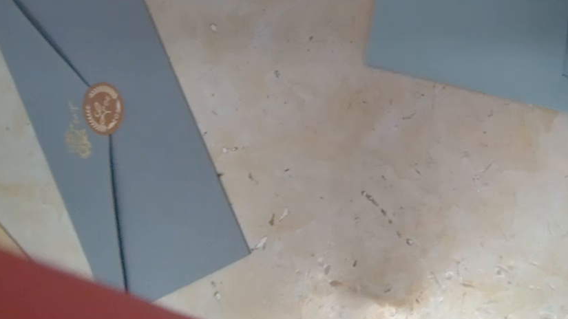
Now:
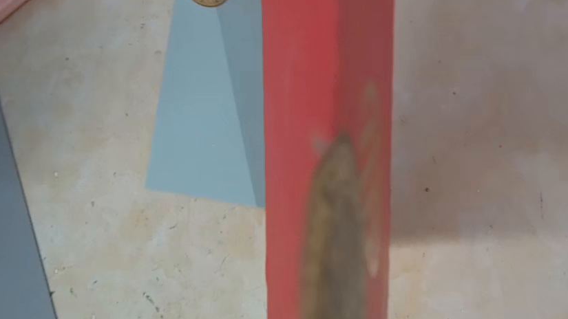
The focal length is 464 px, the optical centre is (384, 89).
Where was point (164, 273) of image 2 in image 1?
[395, 171]
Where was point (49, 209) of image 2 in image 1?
[208, 72]
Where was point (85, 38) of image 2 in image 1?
out of view
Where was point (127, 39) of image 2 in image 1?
out of view
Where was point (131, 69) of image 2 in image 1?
out of view
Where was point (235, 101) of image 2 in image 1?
out of view
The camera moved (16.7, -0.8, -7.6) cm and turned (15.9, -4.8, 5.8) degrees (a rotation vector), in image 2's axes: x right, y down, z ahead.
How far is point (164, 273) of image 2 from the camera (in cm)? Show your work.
Match in image 1: (395, 171)
Lens distortion: small, but non-square pixels can throw off triangulation
Depth by eye: about 28.7 cm
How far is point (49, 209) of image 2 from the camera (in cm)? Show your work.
Match in image 1: (208, 72)
Lens distortion: small, but non-square pixels can throw off triangulation
Depth by eye: about 33.2 cm
